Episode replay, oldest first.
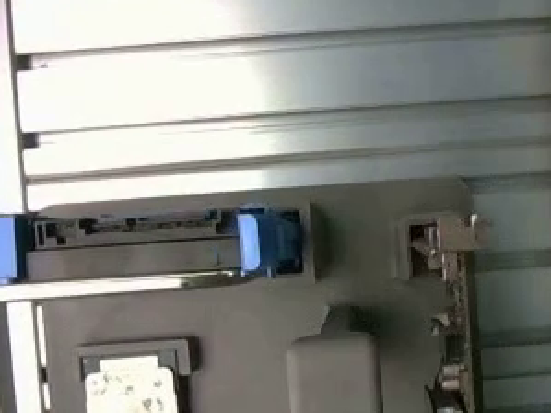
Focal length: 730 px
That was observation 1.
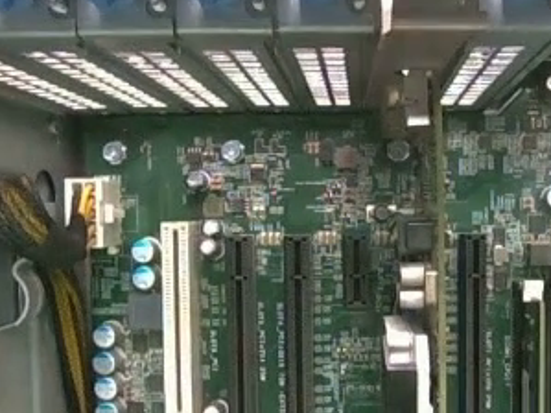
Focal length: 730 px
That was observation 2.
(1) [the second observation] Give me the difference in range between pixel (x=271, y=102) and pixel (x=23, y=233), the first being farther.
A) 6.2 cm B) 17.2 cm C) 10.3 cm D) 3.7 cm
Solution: D) 3.7 cm
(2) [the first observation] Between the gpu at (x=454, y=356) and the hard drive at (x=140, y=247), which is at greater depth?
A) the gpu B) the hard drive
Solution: A) the gpu
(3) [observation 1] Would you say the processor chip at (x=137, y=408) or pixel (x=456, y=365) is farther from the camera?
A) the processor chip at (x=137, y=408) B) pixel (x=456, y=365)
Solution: A) the processor chip at (x=137, y=408)
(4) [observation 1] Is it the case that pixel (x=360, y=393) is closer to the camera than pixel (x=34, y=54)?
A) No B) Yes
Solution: B) Yes
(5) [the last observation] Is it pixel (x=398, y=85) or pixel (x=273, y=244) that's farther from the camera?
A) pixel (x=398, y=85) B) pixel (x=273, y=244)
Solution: B) pixel (x=273, y=244)
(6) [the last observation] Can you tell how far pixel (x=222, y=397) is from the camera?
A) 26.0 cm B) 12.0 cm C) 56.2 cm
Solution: A) 26.0 cm
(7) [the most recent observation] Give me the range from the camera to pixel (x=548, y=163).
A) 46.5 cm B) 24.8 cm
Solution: B) 24.8 cm
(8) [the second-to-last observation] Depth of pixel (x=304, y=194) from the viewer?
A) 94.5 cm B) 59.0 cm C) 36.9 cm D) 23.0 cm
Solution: C) 36.9 cm
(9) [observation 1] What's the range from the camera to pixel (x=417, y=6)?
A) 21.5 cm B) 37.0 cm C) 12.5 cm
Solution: B) 37.0 cm
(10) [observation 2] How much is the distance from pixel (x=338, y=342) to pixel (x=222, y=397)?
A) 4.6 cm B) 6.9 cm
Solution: A) 4.6 cm
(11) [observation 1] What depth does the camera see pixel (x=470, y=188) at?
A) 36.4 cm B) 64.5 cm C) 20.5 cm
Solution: A) 36.4 cm
